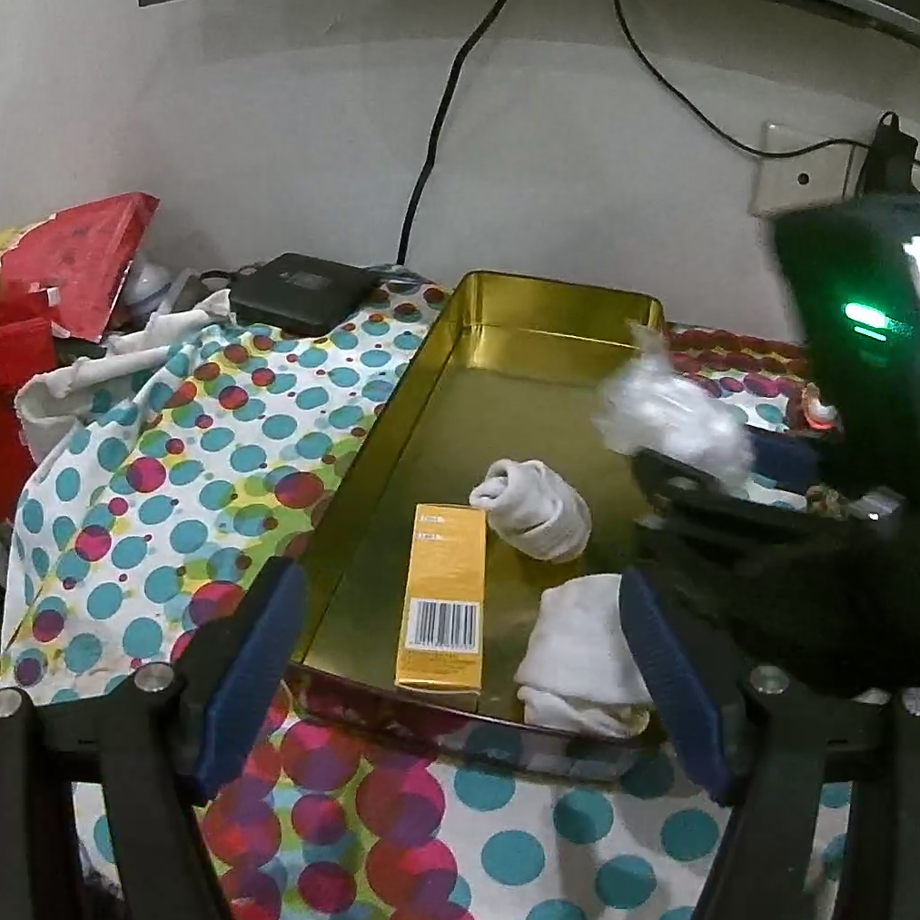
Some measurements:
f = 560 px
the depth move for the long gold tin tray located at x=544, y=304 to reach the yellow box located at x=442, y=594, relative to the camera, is closer
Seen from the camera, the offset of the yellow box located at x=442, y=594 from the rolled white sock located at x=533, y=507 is 4 cm left, 3 cm down and 4 cm back.
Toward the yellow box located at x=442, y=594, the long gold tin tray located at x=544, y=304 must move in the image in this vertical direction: down.
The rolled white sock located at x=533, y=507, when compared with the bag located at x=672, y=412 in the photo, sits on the left.
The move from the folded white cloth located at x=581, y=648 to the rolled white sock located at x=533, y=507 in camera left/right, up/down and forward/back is 1 cm left, 4 cm up and 6 cm forward.
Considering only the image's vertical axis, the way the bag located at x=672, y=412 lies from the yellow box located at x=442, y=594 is up.
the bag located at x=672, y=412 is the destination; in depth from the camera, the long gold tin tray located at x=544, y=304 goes closer
